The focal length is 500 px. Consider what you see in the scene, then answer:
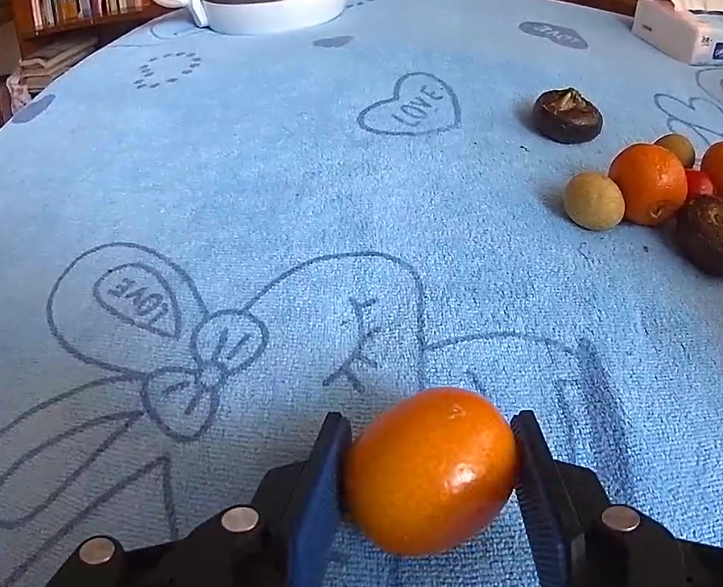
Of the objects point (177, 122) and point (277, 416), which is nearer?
point (277, 416)

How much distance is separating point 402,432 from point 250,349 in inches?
2.95

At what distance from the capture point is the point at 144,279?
0.181 meters

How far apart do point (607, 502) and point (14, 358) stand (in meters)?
0.190

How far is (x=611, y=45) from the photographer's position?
38.5 cm

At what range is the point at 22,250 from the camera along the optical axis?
7.55 inches

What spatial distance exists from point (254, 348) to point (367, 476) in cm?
7.4

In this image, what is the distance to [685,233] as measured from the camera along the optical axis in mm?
182

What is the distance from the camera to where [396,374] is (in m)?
0.151

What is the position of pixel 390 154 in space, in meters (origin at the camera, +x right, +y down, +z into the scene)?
(0.013, -0.069, 0.240)

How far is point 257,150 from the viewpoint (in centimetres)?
24.4

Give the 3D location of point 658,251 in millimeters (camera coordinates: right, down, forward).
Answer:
(130, -19, 191)

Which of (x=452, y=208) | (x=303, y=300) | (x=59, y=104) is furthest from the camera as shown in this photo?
(x=59, y=104)

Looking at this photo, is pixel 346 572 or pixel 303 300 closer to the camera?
pixel 346 572

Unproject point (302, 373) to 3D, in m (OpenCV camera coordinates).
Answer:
(-0.019, 0.024, 0.151)

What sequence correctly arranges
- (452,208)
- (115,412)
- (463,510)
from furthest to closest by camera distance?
(452,208) → (115,412) → (463,510)

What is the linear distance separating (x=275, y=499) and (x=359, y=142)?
0.199 m

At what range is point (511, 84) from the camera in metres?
0.302

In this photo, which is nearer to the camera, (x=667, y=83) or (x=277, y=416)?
(x=277, y=416)

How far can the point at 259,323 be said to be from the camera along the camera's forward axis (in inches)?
6.54

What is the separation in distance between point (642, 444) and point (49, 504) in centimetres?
17.8

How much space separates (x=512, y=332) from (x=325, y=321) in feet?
0.208

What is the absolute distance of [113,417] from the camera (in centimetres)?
13.7
